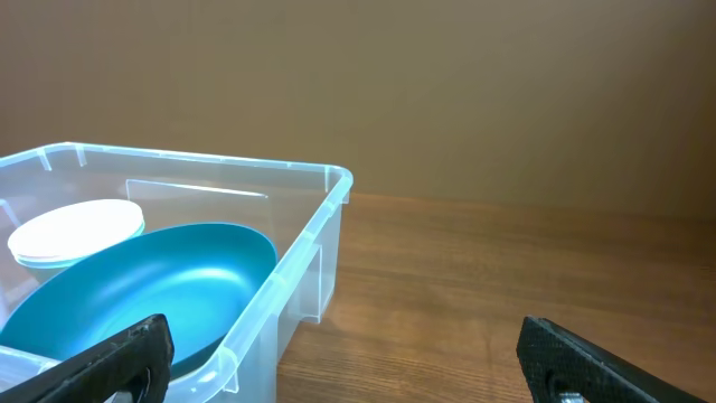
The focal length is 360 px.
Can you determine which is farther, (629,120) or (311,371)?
(629,120)

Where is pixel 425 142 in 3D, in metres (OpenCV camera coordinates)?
(0.117, -0.094, 0.598)

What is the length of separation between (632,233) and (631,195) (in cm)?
7.9

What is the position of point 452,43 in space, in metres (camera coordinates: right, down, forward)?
(0.141, -0.227, 0.522)

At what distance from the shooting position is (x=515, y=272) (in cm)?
44.7

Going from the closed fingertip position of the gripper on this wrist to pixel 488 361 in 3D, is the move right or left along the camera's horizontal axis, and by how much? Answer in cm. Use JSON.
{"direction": "right", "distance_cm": 12.1}

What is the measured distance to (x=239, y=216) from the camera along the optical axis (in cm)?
42.3

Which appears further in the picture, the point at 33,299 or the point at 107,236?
the point at 107,236

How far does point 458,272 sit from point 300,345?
21.2cm

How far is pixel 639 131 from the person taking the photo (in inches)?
20.96

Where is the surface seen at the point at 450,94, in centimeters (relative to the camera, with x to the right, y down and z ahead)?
(14.7, -16.2, 55.6)

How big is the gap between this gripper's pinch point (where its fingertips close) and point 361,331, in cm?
28.0

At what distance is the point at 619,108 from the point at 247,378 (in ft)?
1.952

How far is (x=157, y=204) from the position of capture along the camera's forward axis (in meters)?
0.444

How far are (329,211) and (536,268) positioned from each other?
0.990 ft

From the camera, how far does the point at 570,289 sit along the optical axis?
416 millimetres

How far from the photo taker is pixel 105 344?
0.072 metres

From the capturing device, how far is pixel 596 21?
48.0cm

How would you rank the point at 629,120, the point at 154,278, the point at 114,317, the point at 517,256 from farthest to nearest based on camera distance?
the point at 629,120 → the point at 517,256 → the point at 154,278 → the point at 114,317

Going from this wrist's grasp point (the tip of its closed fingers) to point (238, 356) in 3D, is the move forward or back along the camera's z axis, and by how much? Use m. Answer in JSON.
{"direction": "forward", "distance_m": 0.077}

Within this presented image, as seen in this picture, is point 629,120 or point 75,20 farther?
point 75,20

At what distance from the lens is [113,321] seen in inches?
12.81

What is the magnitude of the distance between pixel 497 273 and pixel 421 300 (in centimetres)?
11.3

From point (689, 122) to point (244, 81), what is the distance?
0.676 m

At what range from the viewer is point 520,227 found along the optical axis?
0.546 metres

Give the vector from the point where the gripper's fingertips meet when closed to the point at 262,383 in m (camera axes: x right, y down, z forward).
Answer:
(-0.064, 0.092, 0.154)

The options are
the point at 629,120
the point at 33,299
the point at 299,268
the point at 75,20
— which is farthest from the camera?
the point at 75,20
